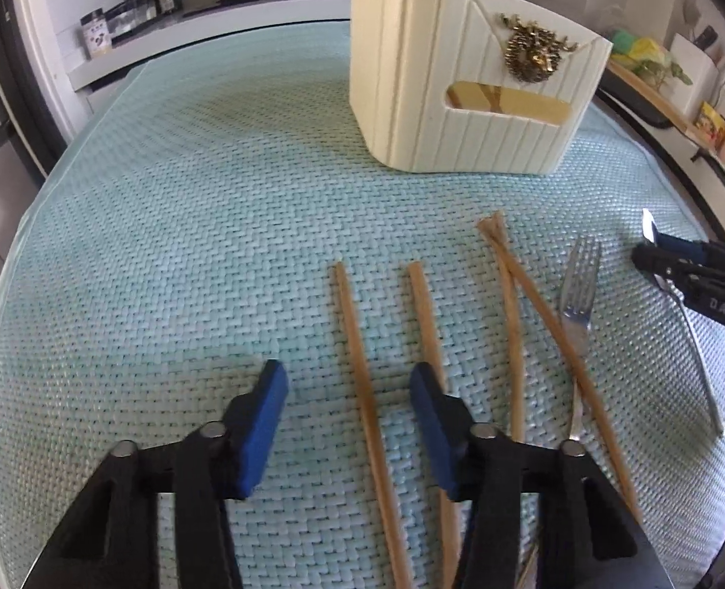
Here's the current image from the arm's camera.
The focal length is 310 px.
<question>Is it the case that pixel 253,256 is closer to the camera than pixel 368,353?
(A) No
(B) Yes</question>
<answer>A</answer>
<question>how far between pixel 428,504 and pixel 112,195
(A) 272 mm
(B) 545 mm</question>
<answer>A</answer>
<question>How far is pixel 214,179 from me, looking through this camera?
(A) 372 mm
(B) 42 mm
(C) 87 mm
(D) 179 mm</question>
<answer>D</answer>
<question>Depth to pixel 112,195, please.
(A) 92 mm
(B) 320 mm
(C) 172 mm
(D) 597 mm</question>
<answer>C</answer>
